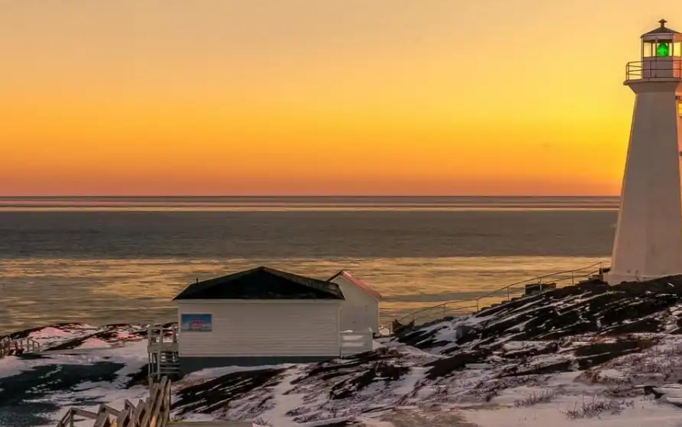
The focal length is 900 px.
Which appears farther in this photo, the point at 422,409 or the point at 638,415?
the point at 422,409

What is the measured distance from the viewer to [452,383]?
2167 cm

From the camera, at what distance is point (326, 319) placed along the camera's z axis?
3725cm

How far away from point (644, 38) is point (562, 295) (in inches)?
487

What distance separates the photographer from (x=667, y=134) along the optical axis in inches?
1549

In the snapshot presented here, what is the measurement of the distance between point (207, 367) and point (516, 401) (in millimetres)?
22086

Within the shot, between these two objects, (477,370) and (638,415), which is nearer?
(638,415)

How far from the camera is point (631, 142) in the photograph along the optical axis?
4058 cm

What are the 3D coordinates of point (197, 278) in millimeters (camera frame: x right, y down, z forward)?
(-12354, 5696, 78496)

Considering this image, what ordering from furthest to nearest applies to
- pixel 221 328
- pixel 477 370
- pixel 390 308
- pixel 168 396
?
pixel 390 308
pixel 221 328
pixel 477 370
pixel 168 396

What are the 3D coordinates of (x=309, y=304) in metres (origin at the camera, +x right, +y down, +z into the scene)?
(-1.29, 3.78, 37.15)

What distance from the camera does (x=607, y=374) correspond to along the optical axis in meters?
18.7

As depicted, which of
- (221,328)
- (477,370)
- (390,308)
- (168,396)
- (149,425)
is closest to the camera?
(149,425)

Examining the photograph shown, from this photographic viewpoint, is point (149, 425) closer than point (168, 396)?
Yes

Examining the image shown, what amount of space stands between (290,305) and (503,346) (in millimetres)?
11626

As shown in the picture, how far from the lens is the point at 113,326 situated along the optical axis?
53.6m

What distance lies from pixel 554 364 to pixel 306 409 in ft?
20.5

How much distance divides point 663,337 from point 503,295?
150 feet

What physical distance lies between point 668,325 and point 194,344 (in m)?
18.8

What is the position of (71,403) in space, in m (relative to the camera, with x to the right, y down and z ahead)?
(-8.91, 6.32, 29.97)

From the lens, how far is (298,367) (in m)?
32.0

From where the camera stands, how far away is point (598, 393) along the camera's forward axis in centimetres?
1617

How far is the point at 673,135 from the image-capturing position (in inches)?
1546
